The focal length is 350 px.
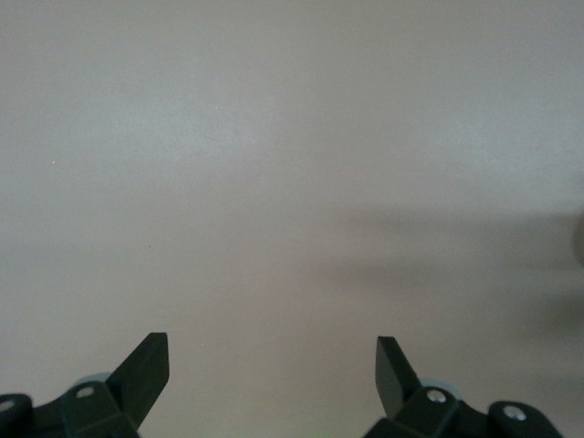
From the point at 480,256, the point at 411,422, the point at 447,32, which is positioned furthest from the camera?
the point at 480,256

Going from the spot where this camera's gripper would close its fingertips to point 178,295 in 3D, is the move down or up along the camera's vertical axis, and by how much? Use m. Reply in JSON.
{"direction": "down", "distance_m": 0.061}

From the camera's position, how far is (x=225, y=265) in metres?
0.596

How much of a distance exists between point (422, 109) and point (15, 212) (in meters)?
0.694

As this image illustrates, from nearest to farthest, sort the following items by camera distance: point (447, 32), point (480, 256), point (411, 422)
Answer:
point (411, 422) → point (447, 32) → point (480, 256)

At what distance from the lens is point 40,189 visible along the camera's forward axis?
58.3cm

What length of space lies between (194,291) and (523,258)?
1.828 ft

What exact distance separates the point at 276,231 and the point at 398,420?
0.496 meters

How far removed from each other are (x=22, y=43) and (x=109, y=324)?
0.475m

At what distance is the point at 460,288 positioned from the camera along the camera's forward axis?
596 mm

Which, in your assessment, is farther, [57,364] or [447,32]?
[57,364]

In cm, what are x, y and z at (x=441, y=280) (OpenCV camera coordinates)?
(24.7, 9.7, 59.4)

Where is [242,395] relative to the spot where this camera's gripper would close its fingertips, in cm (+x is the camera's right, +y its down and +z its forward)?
(-8.3, 24.4, 46.0)

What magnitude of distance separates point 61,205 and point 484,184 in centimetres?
70.2

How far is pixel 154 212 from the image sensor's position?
586mm

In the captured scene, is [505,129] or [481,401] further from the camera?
[481,401]

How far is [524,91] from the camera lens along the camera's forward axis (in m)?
0.556

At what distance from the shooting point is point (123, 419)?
92 mm

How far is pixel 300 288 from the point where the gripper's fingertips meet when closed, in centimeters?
43.8

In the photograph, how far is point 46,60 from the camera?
557mm

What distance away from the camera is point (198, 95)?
562mm

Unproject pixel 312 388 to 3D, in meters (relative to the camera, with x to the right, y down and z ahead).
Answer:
(0.031, 0.291, 0.620)

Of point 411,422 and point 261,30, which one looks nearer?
point 411,422

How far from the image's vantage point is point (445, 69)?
0.553 meters

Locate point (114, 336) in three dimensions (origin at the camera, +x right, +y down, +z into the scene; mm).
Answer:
(-315, 198, 614)

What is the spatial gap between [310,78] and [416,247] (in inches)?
12.80

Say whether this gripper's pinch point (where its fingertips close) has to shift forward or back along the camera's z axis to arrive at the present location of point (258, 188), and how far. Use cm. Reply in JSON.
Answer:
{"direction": "forward", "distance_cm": 41.5}
